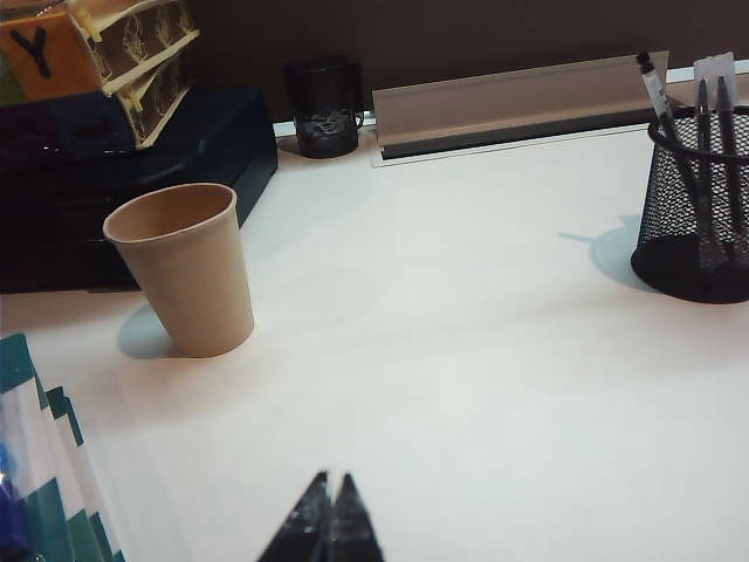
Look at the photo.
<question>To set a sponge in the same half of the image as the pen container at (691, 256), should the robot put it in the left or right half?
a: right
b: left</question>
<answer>a</answer>
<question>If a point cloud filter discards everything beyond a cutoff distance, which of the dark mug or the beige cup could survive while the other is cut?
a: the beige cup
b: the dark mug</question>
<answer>a</answer>
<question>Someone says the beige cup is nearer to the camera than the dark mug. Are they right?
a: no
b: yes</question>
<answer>b</answer>
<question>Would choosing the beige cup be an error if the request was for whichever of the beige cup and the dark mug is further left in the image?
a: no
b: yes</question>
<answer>a</answer>
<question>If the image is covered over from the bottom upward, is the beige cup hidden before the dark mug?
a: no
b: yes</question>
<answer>b</answer>
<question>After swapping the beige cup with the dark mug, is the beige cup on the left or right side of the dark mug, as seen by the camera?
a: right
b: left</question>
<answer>a</answer>
